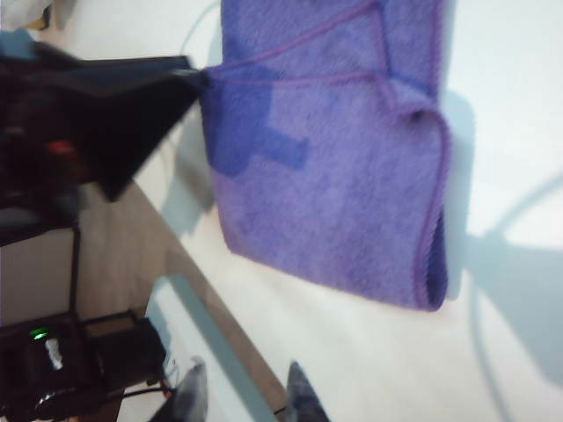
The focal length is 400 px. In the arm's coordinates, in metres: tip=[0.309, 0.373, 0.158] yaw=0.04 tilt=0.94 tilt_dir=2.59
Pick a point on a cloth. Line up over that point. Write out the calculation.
Cloth: pixel (334, 157)
Where the gripper would land: (472, 285)
Error right in the picture: about -0.067 m
Error up in the picture: about 0.056 m
Picture right, in the arm's axes = (cos(yaw), sin(yaw)) = (cos(0.04), sin(0.04)) = (0.999, 0.040)
Picture up, in the arm's axes = (-sin(yaw), cos(yaw)) = (-0.040, 0.999)
Move = error right * picture right + error up * picture up = -0.067 * (0.999, 0.040) + 0.056 * (-0.040, 0.999) = (-0.069, 0.053) m
Target = tip + move = (0.309, 0.373) + (-0.069, 0.053) = (0.240, 0.426) m
Distance to move = sqrt((-0.069)^2 + 0.053^2) = 0.087 m
Lined up before the move (within 0.02 m)? 0.087 >= 0.02, so no
